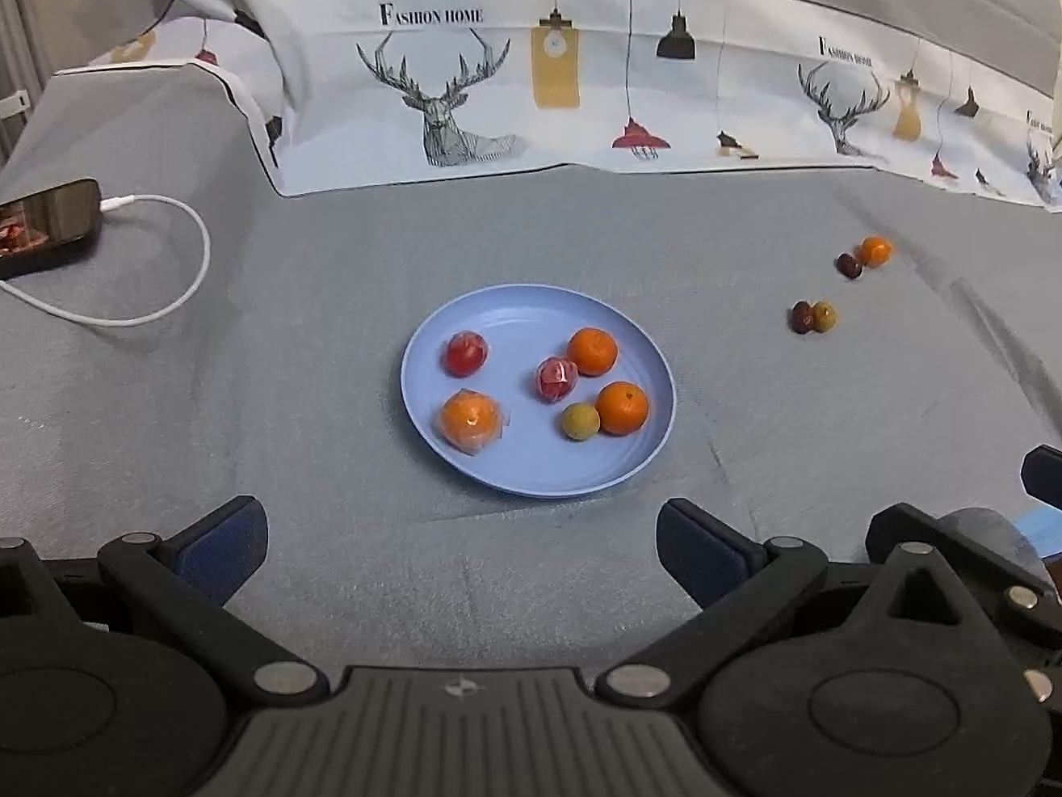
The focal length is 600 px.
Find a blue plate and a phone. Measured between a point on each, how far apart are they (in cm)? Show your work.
Blue plate: at (526, 323), depth: about 48.4 cm
Phone: at (50, 228), depth: about 29.2 cm
Offset in the image plane: about 30.2 cm
Depth offset = 48.4 - 29.2 = 19.2 cm
Straight-line distance = sqrt(offset in the image plane^2 + depth offset^2) = sqrt(30.2^2 + 19.2^2) = 35.8 cm
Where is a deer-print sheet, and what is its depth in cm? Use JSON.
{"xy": [409, 71], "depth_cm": 67.5}
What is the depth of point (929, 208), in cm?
64.3
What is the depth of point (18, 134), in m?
0.648
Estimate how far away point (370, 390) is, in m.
0.440
